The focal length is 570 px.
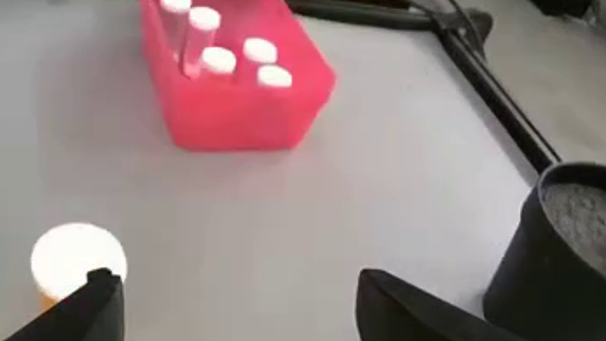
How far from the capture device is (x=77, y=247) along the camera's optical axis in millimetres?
263

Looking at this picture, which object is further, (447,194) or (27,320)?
(447,194)

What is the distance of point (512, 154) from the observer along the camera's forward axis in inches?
22.34

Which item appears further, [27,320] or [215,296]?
[215,296]

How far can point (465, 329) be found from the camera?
8.3 centimetres

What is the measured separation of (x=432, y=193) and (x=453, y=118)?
126mm

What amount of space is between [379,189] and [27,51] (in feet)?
1.063

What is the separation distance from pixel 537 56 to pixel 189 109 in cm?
265.6

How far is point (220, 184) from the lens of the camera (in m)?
0.422

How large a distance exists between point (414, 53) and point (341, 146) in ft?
0.719

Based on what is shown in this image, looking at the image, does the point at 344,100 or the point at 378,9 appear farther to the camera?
the point at 378,9

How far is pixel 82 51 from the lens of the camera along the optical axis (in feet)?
1.630

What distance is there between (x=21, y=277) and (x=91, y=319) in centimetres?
27.0

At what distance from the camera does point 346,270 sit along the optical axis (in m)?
0.397

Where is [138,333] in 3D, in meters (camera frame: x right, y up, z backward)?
(-0.093, -0.093, -0.310)

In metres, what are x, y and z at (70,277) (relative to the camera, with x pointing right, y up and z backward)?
(-0.108, -0.050, -0.251)

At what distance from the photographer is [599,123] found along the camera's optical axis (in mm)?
2449

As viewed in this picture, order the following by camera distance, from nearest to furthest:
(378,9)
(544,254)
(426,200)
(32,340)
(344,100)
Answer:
(32,340) < (544,254) < (426,200) < (344,100) < (378,9)

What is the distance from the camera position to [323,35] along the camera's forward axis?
644mm

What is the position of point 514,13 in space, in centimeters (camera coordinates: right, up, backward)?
(103.1, 77.9, -312.2)

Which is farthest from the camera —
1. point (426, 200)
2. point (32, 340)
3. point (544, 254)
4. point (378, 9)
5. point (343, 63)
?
point (378, 9)

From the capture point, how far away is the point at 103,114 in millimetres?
441
